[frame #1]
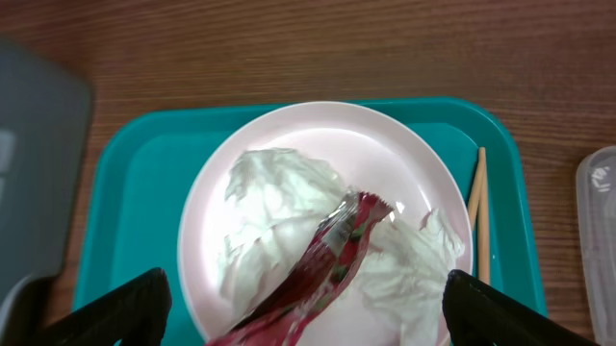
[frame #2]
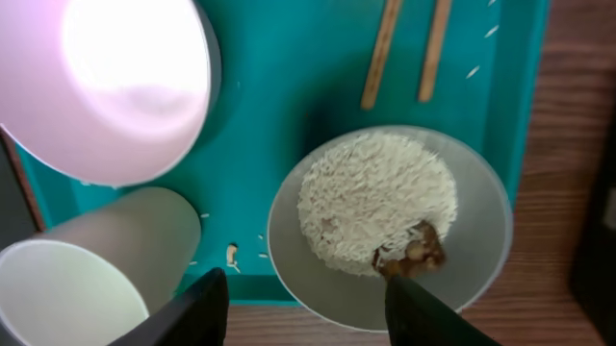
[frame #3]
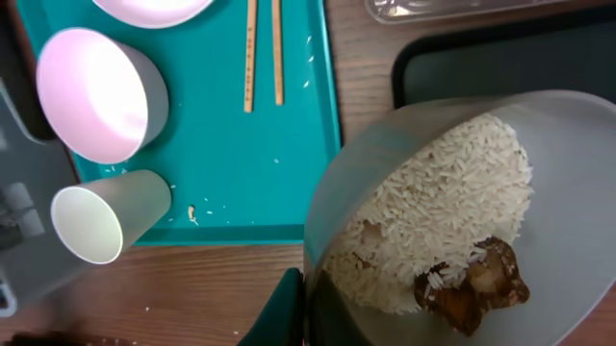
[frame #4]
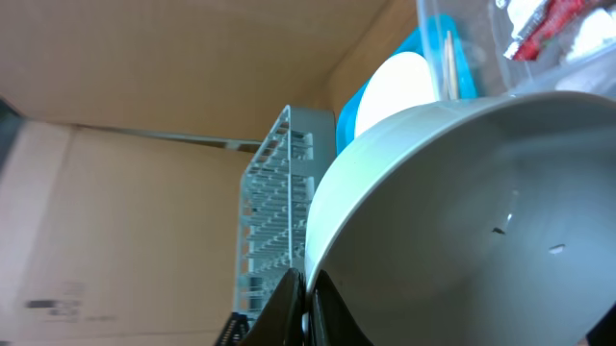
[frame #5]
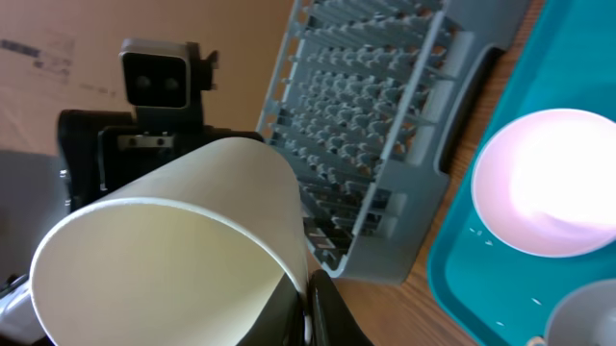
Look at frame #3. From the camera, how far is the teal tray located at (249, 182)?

roughly 31.8 cm

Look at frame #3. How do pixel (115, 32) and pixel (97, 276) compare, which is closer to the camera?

pixel (115, 32)

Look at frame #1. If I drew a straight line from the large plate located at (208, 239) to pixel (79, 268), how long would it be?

roughly 11.1 cm

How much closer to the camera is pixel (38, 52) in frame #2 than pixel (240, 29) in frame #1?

11.8 cm

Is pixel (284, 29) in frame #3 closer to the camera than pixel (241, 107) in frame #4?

yes

